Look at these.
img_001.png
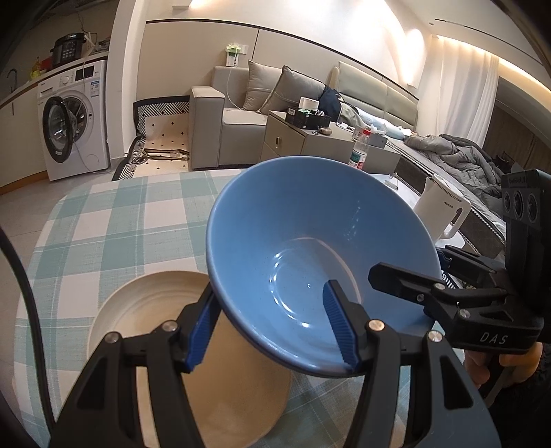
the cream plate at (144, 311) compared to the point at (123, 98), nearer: the cream plate at (144, 311)
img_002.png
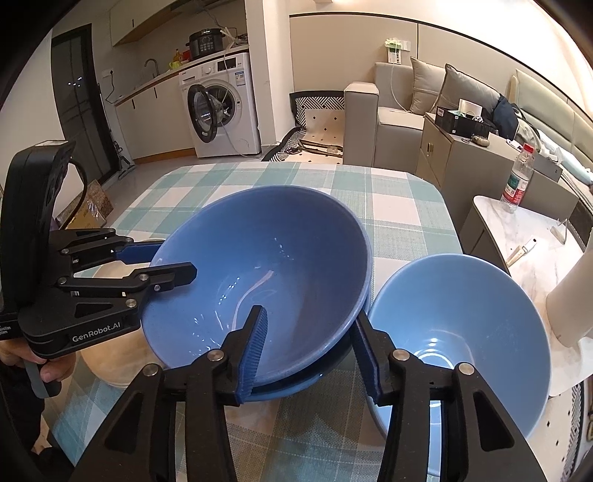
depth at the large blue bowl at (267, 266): 211 millimetres
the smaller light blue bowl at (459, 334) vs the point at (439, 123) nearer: the smaller light blue bowl at (459, 334)
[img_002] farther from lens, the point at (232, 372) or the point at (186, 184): the point at (186, 184)
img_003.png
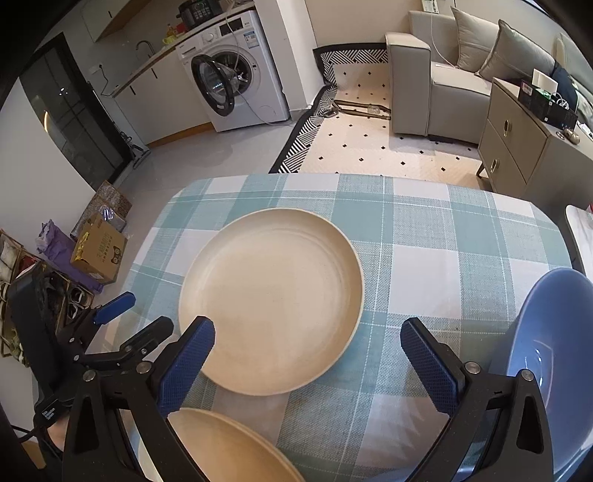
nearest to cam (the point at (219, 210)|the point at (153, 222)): the point at (219, 210)
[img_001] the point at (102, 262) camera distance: 234 millimetres
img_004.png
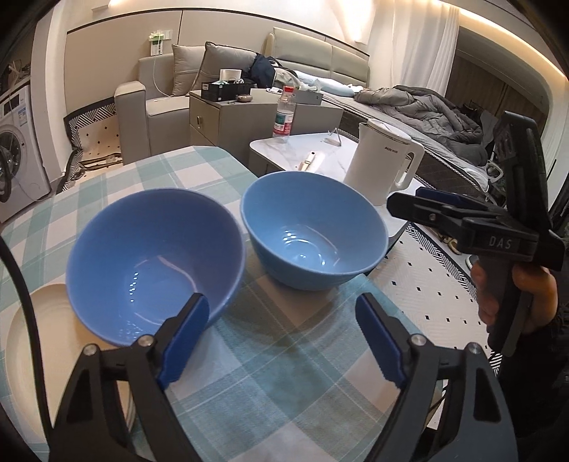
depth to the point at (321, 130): 1058 millimetres
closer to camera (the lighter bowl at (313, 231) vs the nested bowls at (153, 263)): the nested bowls
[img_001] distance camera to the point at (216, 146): 1270 millimetres
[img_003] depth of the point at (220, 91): 1100 millimetres
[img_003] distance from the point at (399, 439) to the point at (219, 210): 362 millimetres
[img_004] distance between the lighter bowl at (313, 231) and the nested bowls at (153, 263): 217 millimetres
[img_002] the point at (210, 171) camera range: 489 millimetres
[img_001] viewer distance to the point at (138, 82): 1226 millimetres
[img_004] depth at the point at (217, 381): 171 millimetres
